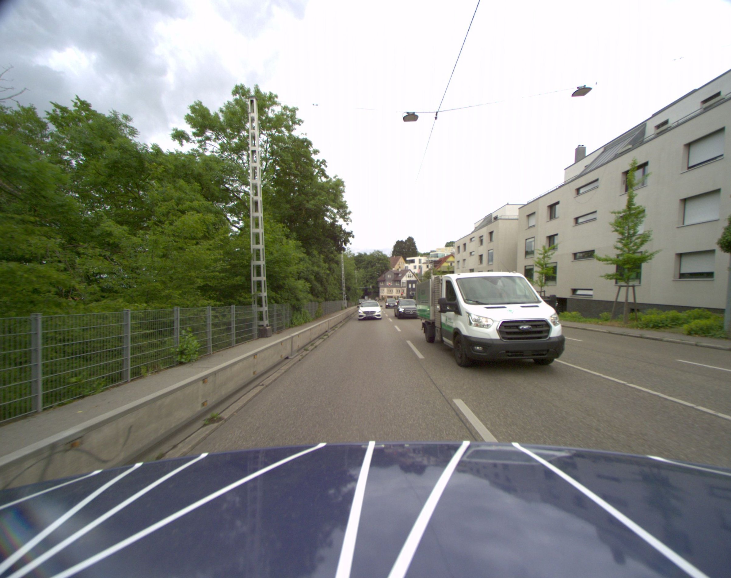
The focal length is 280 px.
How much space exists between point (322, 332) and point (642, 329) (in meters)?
14.0

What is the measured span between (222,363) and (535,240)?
30.6m

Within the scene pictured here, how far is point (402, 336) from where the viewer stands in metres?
11.9

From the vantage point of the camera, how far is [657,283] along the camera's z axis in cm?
1547

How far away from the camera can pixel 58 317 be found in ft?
14.1

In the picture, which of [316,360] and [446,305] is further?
[316,360]

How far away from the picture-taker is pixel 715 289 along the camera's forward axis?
42.0ft

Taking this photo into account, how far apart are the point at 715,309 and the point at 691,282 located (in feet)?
5.49

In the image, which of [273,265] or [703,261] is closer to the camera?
[273,265]

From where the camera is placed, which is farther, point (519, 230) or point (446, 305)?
point (519, 230)

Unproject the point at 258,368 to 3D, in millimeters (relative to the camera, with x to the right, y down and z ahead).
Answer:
(-1990, 1489, 5205)

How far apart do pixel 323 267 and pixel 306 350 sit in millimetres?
11430

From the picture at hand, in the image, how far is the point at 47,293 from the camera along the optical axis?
13.0 feet

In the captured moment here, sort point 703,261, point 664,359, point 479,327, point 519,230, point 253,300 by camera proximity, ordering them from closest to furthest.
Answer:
point 479,327 → point 664,359 → point 253,300 → point 703,261 → point 519,230

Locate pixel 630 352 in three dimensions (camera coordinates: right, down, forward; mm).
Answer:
(7853, 1896, 7991)

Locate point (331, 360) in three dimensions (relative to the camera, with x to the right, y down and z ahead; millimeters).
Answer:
(-943, 1995, 7653)

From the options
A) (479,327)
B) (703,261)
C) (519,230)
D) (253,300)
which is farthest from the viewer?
(519,230)

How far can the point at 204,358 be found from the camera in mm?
8089

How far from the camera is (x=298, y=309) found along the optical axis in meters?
15.3

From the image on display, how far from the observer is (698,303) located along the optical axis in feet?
44.0

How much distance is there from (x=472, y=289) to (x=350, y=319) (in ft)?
50.3

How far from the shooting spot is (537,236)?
27.4 metres

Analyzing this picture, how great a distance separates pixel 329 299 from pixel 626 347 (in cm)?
2646
